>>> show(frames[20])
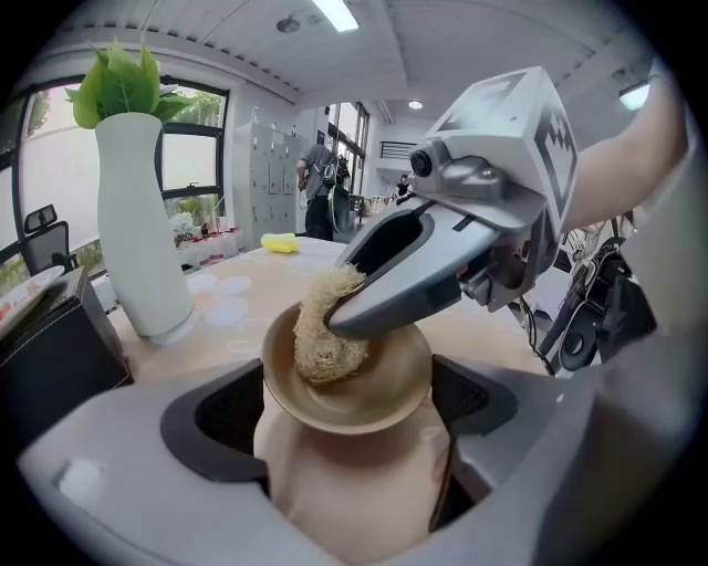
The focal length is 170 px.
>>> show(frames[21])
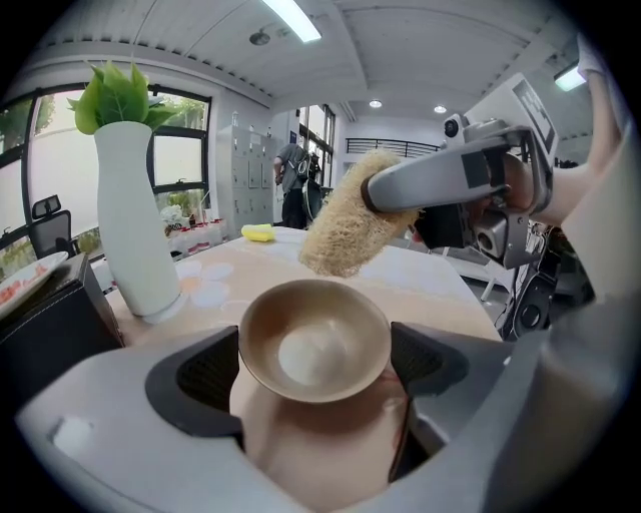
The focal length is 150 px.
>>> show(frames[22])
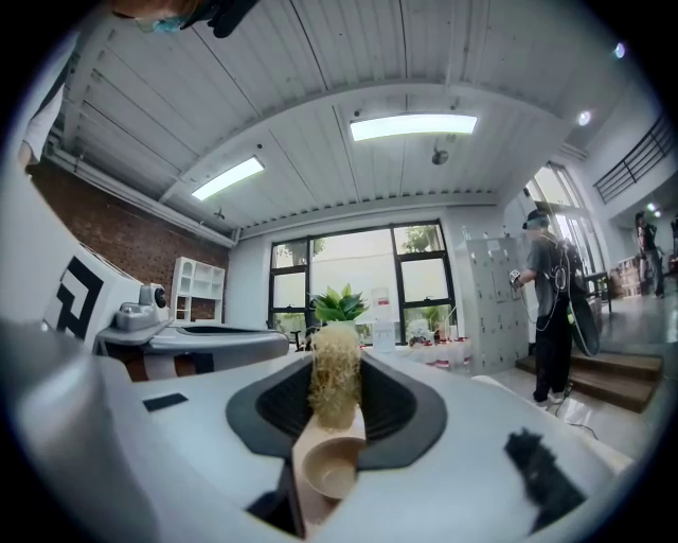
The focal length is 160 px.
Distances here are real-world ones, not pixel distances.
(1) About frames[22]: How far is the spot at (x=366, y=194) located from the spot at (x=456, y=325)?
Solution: ~269.3 centimeters
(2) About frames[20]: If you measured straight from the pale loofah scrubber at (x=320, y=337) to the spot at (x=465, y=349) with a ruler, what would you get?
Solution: ~16.5 centimeters
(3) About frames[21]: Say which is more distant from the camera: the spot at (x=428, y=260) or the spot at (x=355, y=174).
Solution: the spot at (x=428, y=260)
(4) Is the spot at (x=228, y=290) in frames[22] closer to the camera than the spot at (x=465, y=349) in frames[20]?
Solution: no
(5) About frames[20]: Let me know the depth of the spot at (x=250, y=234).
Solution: ~204.0 centimeters
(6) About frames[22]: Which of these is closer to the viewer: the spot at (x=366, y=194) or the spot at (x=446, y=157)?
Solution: the spot at (x=446, y=157)
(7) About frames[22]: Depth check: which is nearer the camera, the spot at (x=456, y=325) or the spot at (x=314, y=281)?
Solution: the spot at (x=456, y=325)
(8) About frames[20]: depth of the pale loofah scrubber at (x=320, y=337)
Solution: ~11.5 centimeters
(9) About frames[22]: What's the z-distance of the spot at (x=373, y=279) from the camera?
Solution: ~285.7 centimeters
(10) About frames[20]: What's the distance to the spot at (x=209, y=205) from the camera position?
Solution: ~189.2 centimeters
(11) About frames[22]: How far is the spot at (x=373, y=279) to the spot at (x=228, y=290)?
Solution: ~317.4 centimeters
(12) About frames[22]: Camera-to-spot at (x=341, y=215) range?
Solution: ~283.1 centimeters
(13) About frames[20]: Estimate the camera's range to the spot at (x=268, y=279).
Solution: ~26.9 centimeters
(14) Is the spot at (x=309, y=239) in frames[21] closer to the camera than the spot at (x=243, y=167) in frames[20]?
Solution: yes
